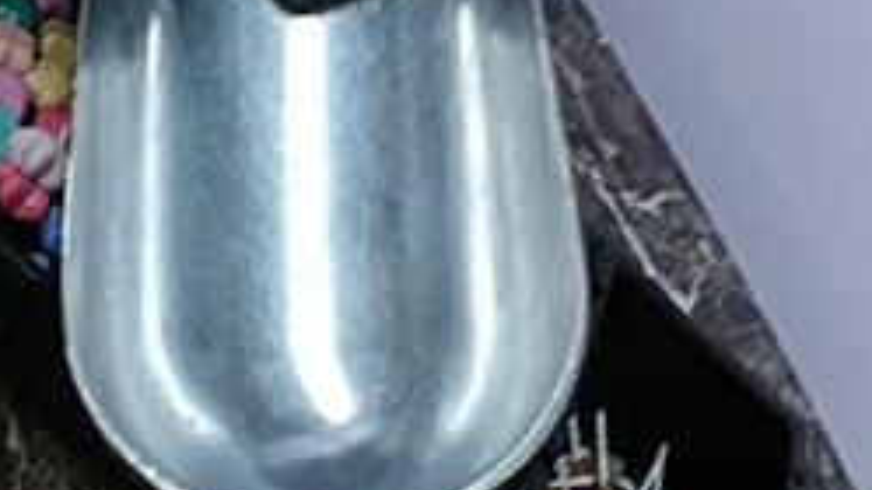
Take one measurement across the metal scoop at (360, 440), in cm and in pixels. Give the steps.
Physical size: about 4.8 cm
Endpoints: (135, 463), (550, 422)
Size in pixels = sqrt((550 - 135)^2 + (463 - 422)^2) = 417 px
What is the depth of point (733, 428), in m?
0.448
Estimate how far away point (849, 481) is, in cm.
62.1
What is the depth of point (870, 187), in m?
0.655
